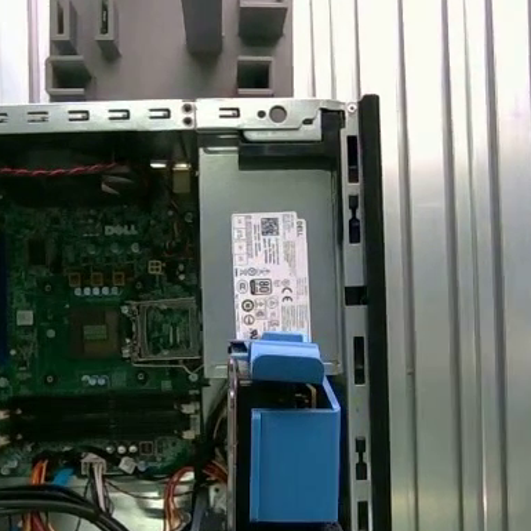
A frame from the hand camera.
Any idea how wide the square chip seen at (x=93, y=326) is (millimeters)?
Around 40 millimetres.
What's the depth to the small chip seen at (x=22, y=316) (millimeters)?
Around 446 millimetres.
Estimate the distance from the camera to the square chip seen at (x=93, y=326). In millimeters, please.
Around 446 millimetres.
